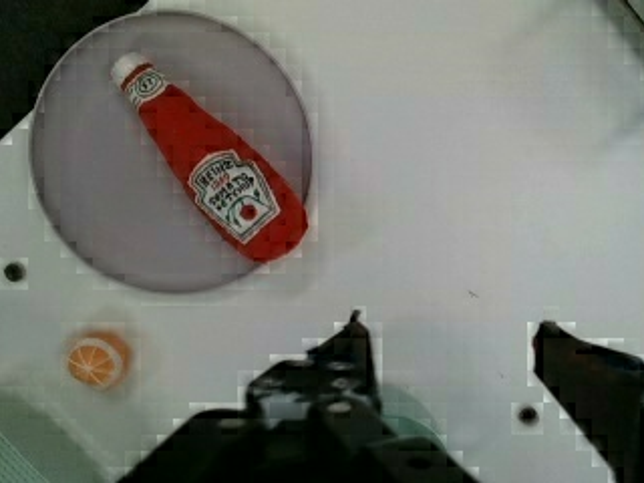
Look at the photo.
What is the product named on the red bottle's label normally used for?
Flavouring food

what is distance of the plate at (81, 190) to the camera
About 555 mm.

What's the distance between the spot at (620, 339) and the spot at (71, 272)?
About 488 mm.

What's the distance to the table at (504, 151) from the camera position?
About 547 mm.

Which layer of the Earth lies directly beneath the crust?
The mantle

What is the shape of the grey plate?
The grey plate is round.

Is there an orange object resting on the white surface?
Yes, there is an orange object on the white surface.

